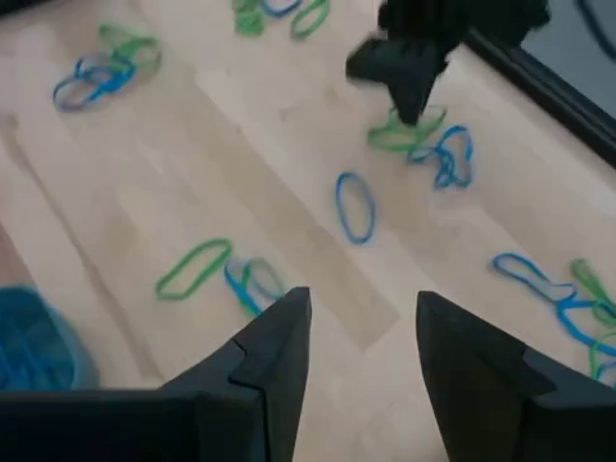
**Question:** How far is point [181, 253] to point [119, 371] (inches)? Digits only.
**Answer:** 4.3

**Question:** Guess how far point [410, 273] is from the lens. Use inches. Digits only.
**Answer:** 15.0

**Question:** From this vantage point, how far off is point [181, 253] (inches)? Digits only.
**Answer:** 15.1

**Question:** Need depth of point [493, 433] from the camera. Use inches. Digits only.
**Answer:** 2.6

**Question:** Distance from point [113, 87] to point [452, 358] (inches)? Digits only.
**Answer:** 19.2

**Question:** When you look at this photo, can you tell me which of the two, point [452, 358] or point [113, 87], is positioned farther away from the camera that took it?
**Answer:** point [113, 87]

